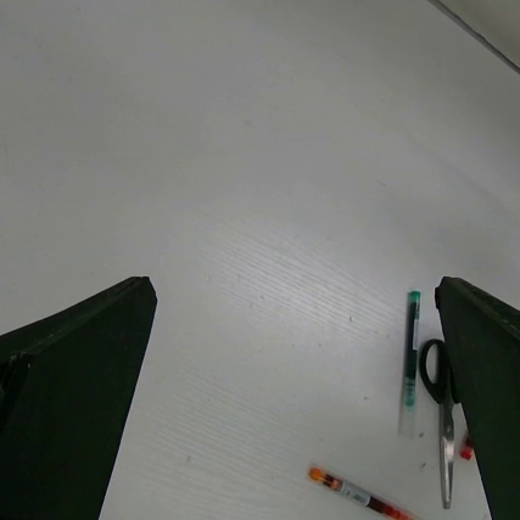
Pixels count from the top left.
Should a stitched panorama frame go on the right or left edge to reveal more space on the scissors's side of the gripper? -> right
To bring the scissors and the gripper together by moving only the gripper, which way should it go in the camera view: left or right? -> right
